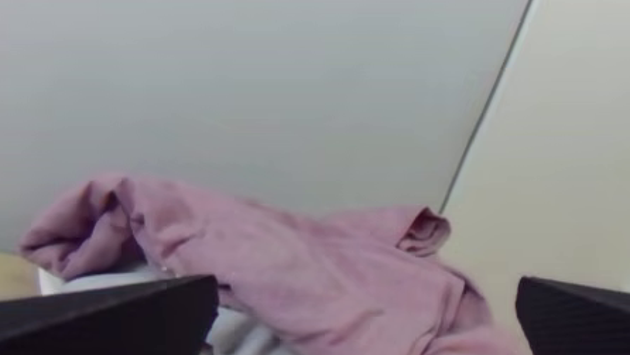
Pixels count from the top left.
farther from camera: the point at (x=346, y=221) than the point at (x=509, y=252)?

no

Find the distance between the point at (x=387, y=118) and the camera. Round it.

65 cm

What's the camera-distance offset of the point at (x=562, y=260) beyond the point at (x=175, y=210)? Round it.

76 cm

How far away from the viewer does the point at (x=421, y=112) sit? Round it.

67 cm

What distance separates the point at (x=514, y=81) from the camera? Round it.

71 cm

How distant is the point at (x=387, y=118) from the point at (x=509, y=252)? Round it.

45 cm

